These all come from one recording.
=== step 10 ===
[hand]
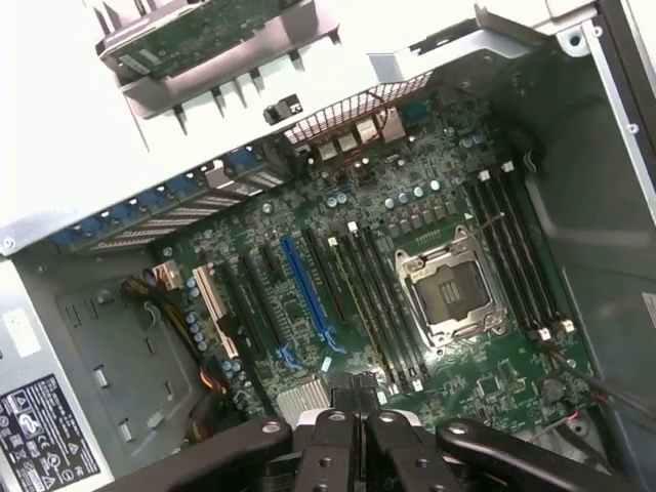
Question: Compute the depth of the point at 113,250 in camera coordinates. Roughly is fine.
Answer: Roughly 31 cm.

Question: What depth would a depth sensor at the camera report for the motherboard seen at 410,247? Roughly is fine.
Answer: Roughly 35 cm.

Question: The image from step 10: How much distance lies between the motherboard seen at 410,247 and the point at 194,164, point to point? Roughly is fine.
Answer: Roughly 21 cm.

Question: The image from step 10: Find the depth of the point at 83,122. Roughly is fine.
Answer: Roughly 38 cm.

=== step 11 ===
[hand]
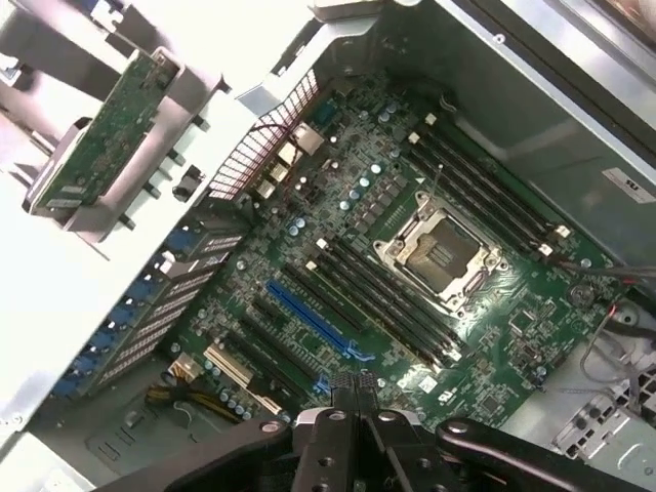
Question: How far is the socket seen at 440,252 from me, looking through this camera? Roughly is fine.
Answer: Roughly 35 cm.

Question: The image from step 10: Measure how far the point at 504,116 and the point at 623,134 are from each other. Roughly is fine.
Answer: Roughly 14 cm.

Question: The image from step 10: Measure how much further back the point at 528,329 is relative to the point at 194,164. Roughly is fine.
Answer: Roughly 14 cm.

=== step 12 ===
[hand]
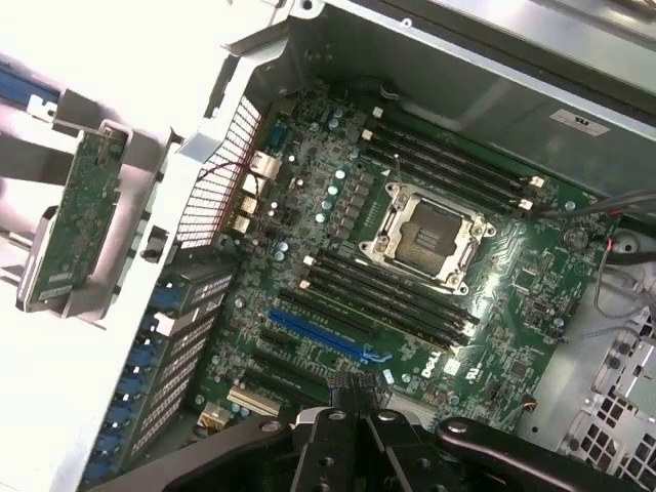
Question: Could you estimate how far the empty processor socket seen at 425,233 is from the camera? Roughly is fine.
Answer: Roughly 35 cm.

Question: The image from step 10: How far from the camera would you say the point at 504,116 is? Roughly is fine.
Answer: Roughly 33 cm.

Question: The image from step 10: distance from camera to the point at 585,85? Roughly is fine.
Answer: Roughly 21 cm.

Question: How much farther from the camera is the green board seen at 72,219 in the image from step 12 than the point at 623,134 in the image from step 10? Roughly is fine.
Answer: 13 cm.

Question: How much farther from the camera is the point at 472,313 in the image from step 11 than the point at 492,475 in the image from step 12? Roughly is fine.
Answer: 27 cm.

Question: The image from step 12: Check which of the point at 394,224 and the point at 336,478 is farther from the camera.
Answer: The point at 394,224.

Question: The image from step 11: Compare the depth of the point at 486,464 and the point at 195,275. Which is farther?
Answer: The point at 195,275.

